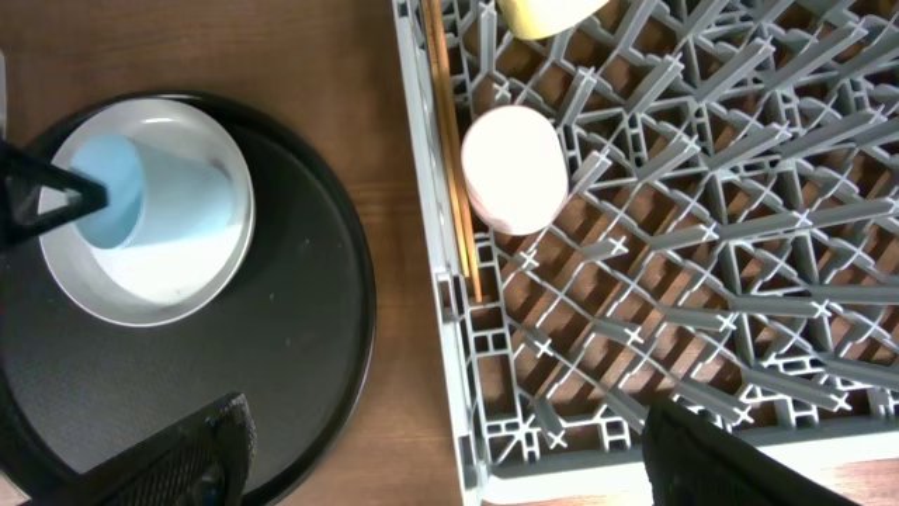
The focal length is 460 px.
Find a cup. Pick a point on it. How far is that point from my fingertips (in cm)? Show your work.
Where the fingertips would meet: pixel (444, 419), depth ≈ 9.5 cm
Cup: pixel (170, 191), depth ≈ 32.5 cm
Forward = object depth - fingertip depth = 32.5 - 9.5 = 23.0 cm
Right of the fingertips ≈ -19.7 cm
Down from the fingertips ≈ -7.8 cm
Total distance = √(forward² + right² + down²) = √(23.0² + (-19.7)² + (-7.8)²) = 31.3 cm
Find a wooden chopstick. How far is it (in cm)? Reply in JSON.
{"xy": [447, 125], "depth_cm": 35.3}
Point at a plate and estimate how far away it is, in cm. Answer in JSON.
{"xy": [142, 286], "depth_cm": 38.6}
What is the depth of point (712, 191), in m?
0.34
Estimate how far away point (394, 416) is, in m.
0.36
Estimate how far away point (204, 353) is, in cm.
37.9
